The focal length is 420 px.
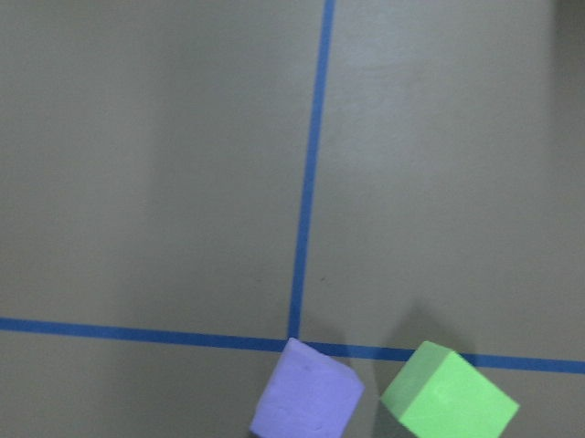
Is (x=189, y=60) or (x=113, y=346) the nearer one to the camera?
(x=113, y=346)

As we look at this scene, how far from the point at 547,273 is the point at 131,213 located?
378 millimetres

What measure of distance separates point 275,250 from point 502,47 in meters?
0.289

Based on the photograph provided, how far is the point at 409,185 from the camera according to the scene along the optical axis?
38.7cm

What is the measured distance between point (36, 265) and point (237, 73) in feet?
0.822

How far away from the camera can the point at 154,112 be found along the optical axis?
390mm

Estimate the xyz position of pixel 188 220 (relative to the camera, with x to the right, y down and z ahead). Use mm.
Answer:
(-93, 3, 379)

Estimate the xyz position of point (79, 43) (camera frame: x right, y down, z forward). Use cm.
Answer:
(-20.0, -16.4, 39.4)

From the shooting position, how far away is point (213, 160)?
1.266 ft

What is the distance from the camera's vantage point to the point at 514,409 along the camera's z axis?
281 millimetres

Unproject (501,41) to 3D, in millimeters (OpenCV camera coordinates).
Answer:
(200, -169, 402)

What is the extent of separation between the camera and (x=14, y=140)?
385 mm

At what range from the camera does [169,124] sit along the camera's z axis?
0.389 metres

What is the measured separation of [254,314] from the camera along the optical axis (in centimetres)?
36.8

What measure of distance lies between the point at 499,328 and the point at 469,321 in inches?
1.06

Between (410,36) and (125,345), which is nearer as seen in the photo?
(125,345)

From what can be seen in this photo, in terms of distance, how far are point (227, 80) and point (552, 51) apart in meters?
0.312

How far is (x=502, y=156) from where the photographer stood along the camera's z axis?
0.391 m

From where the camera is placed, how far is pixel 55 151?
385mm

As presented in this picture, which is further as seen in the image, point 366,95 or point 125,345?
point 366,95

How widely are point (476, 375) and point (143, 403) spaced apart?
266 mm
